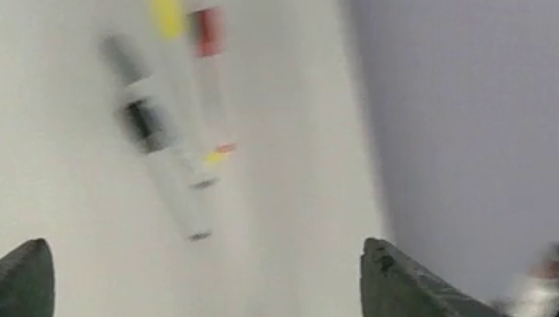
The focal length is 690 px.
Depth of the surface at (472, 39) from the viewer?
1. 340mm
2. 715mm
2
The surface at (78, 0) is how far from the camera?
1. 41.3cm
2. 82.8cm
1
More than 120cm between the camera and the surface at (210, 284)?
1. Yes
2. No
2
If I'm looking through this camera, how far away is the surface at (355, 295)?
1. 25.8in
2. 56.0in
1
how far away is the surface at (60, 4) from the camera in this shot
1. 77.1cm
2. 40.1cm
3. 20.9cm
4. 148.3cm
2
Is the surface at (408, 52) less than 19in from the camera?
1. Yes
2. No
2
